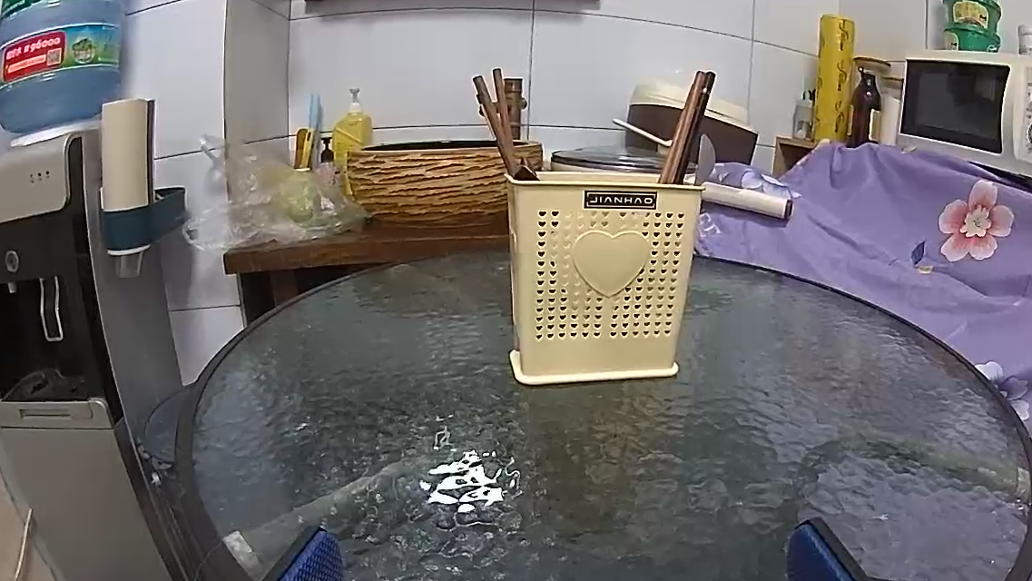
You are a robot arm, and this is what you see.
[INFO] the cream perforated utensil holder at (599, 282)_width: 13.5cm.
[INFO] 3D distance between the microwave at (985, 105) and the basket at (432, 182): 107.7cm.
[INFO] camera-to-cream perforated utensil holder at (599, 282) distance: 40.6cm.
